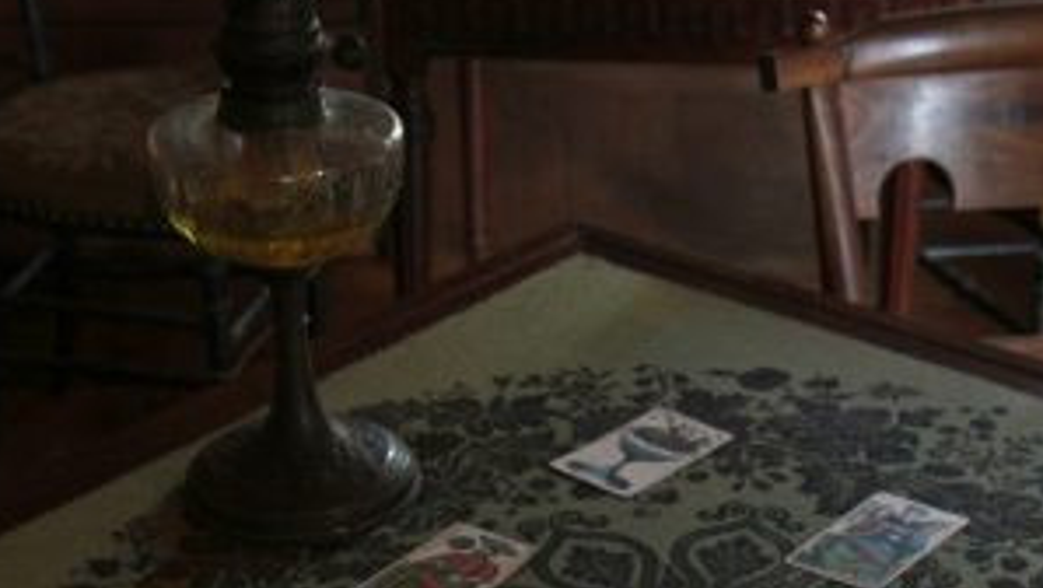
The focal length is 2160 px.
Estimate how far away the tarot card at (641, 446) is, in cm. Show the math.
Edges: (551, 464), (731, 436)
Physical span ~ 11.6 cm
Span in the image = sqrt((731 - 551)**2 + (464 - 436)**2) = 182 px
Depth = focal length * physical span / span in the image = 2160 * 11.6 / 182 = 137.7 cm
